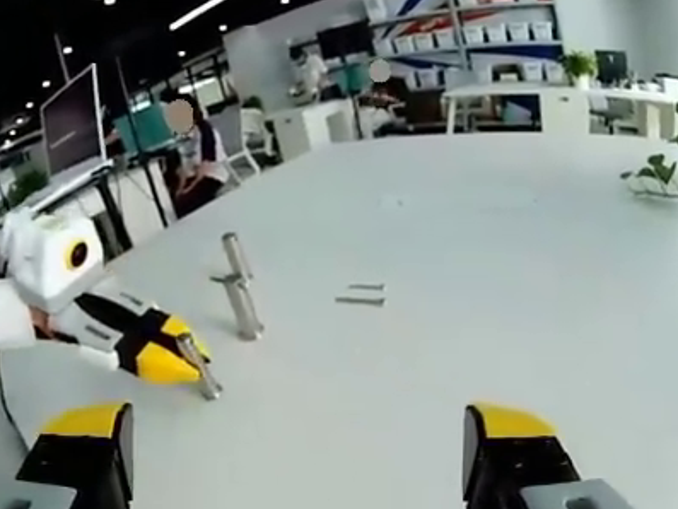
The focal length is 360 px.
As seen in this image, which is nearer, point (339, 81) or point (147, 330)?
point (147, 330)

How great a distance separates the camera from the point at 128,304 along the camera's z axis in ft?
0.883

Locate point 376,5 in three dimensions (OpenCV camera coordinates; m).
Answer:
(0.730, -3.770, 4.619)

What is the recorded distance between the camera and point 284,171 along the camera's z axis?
3.237 feet

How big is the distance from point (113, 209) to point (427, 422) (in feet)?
3.207

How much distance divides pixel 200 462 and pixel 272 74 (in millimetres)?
6073

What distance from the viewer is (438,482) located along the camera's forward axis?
7.06 inches

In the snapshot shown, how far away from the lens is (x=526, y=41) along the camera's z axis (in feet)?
12.767

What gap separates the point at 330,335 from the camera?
0.325m

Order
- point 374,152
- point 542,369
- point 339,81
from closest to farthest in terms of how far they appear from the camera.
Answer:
point 542,369, point 374,152, point 339,81

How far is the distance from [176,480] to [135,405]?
10.2 cm

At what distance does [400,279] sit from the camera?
39.0 cm

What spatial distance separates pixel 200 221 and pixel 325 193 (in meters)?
0.270

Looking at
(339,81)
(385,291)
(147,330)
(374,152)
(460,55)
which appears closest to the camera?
(147,330)

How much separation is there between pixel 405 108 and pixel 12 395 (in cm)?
476.6

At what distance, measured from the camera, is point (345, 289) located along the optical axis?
0.391 metres

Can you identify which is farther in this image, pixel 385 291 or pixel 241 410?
pixel 385 291

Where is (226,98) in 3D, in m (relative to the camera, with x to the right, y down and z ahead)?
(-1.737, -2.521, 5.238)

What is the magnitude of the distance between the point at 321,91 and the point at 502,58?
8.627ft

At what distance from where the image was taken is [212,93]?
16.774ft

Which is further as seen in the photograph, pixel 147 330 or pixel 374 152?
pixel 374 152

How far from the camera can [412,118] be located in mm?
4394

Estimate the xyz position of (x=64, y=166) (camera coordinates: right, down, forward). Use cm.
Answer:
(-72.1, -23.8, 74.2)
